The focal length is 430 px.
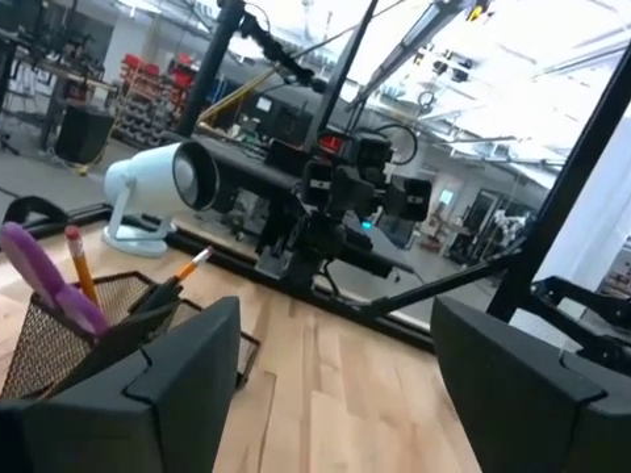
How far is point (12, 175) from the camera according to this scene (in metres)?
2.96

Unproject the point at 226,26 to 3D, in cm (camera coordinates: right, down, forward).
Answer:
(-22.4, -52.9, 106.5)

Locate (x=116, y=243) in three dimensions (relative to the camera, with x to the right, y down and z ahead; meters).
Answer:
(-0.306, 0.011, 0.640)

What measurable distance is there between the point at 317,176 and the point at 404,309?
1.090 feet

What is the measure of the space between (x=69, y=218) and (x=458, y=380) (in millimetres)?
664

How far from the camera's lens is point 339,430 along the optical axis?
43.1 centimetres

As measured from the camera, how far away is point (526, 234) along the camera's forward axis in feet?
2.38

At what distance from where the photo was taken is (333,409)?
1.520ft

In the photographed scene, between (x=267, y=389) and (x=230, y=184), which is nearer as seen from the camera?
(x=267, y=389)

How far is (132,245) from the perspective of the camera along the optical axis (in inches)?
25.61

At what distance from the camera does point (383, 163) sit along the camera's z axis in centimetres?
63.3

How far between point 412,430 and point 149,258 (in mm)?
447

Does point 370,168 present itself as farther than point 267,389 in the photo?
Yes

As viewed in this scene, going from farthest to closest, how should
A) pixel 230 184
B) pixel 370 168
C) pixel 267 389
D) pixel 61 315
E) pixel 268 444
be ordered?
1. pixel 230 184
2. pixel 370 168
3. pixel 267 389
4. pixel 268 444
5. pixel 61 315

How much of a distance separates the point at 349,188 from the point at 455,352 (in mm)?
498

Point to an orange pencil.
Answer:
[80, 267]

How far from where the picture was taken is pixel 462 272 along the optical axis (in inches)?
29.85

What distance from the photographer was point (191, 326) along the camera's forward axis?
0.09 m

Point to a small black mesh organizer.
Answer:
(42, 344)
